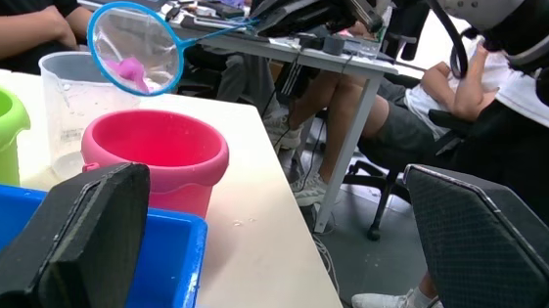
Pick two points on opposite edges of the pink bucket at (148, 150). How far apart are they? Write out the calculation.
Actual size: about 10.9 cm
Edge pixels: (90, 124), (216, 182)
Size in pixels = sqrt((216 - 90)^2 + (182 - 124)^2) = 139 px
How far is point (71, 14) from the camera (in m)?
1.003
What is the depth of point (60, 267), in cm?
5.7
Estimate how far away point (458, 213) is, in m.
0.076
